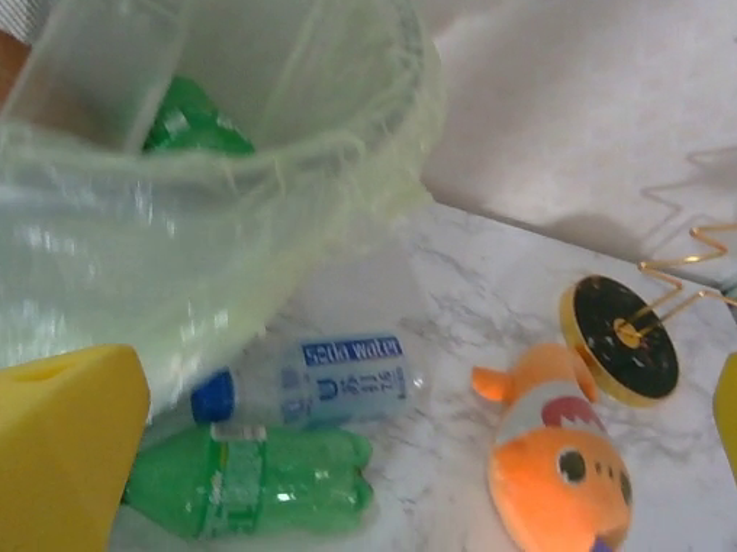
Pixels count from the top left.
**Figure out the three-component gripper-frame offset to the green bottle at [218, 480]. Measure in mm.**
Left by 115 mm, down by 209 mm, forward by 121 mm

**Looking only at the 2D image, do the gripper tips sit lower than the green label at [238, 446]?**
No

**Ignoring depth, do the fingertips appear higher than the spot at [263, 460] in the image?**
Yes

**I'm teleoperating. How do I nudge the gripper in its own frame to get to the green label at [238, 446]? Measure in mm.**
Left by 109 mm, down by 206 mm, forward by 140 mm

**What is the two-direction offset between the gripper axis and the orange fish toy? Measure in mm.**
Right by 86 mm, down by 278 mm

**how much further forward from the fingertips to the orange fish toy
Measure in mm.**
175 mm

